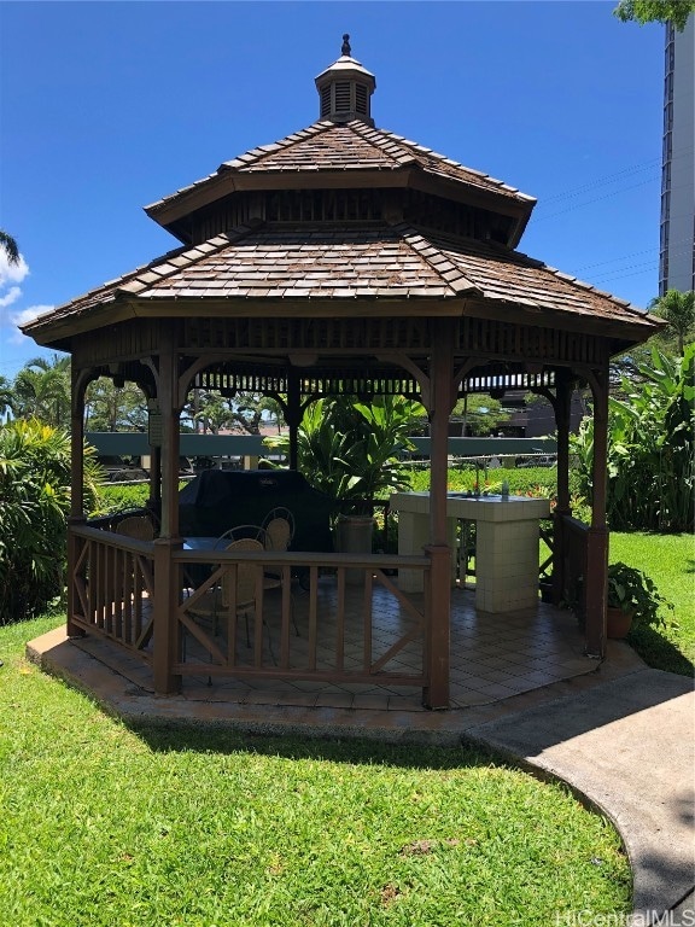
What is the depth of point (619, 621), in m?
6.605
